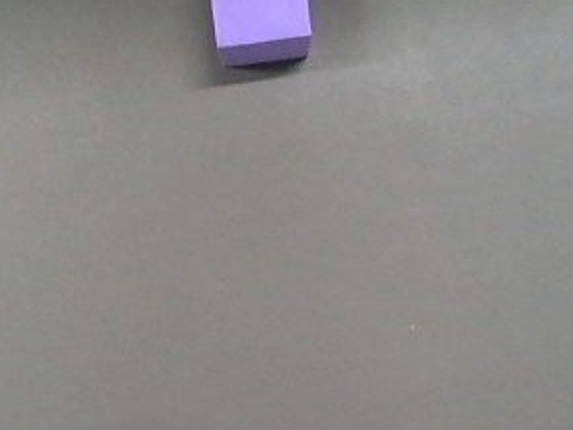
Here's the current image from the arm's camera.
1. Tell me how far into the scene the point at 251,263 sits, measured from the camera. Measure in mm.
The camera is 563mm from the point at 251,263.
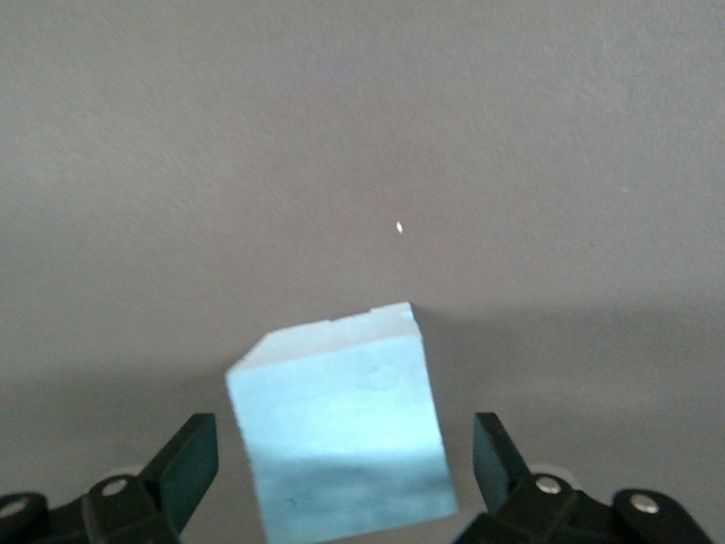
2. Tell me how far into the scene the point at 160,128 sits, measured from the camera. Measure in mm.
The camera is 186mm from the point at 160,128.
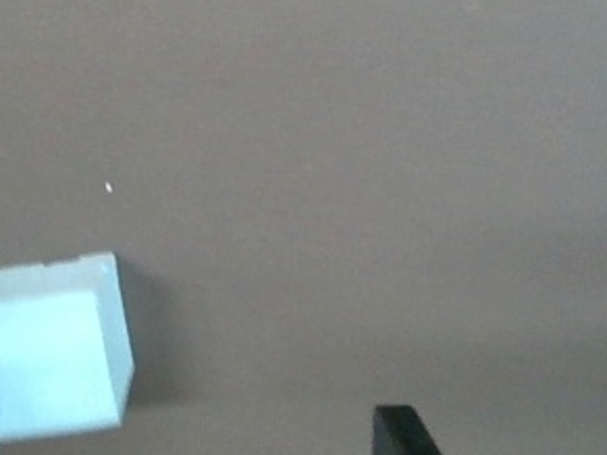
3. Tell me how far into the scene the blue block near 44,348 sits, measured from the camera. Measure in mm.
The camera is 314mm from the blue block near 44,348.
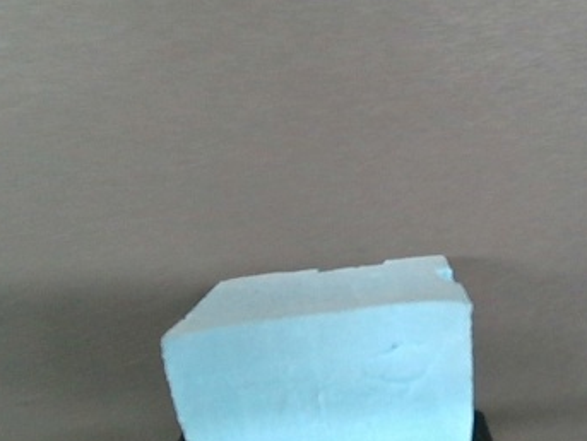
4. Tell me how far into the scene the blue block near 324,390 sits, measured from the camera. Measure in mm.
The camera is 130mm from the blue block near 324,390.
